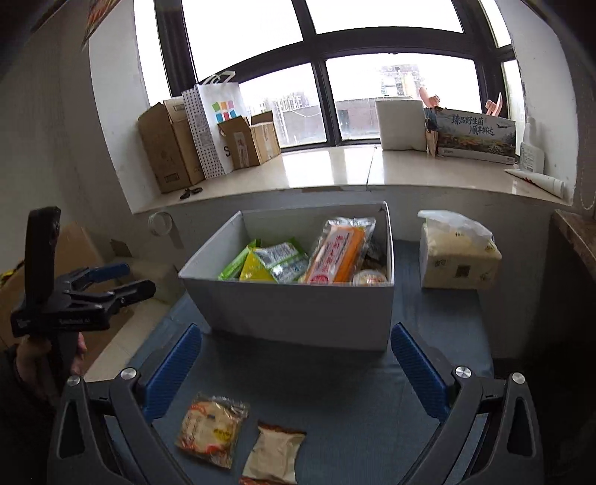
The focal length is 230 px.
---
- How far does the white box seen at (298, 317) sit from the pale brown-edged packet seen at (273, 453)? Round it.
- approx 17 cm
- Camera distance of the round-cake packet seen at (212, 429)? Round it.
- 20 cm from the camera.
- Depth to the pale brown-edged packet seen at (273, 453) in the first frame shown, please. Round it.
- Estimated at 17 cm.
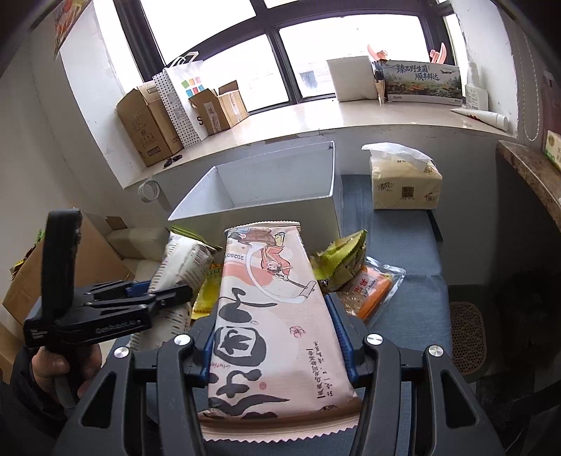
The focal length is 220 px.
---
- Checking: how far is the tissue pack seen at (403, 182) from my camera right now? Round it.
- 32 cm from the camera.
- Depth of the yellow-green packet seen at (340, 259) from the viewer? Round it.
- About 23 cm.
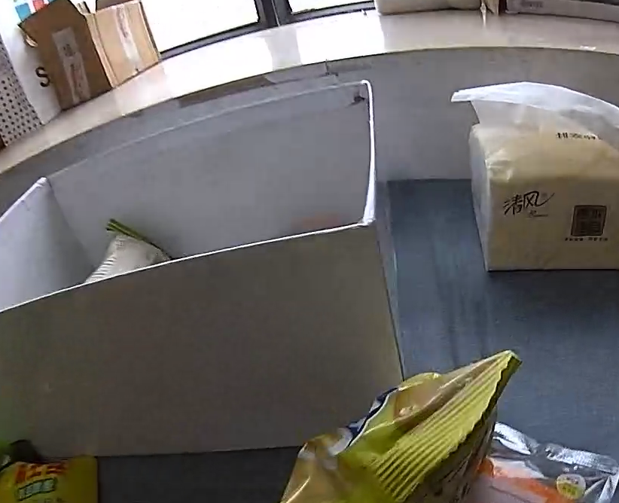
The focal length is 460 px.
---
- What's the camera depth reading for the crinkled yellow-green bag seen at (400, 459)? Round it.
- That's 12 cm.
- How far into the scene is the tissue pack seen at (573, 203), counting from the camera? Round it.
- That's 25 cm.
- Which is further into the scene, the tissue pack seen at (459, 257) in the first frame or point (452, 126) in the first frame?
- Point (452, 126) in the first frame is the more distant one.
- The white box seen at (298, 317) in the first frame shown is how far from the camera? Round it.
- Maybe 27 cm.
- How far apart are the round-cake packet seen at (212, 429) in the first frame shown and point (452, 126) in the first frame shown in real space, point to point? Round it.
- ~87 cm
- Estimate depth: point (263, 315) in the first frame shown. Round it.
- I'd say 29 cm.
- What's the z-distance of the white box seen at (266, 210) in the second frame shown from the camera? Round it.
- Somewhere near 29 cm.
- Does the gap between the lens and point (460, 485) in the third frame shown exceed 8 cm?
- Yes
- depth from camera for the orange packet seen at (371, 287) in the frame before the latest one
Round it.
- 26 cm or so.
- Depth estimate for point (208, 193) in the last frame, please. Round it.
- Roughly 37 cm.
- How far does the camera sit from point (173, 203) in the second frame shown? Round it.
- About 78 cm.
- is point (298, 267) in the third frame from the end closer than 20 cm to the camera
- No
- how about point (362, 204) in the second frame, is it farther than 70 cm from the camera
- No
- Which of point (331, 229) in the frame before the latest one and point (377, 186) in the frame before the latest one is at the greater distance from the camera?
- Point (377, 186) in the frame before the latest one is more distant.
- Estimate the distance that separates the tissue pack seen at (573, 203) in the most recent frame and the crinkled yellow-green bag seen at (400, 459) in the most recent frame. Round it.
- ~21 cm
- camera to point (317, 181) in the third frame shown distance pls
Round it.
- The depth is 35 cm.
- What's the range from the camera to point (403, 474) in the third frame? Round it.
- It's roughly 12 cm from the lens.
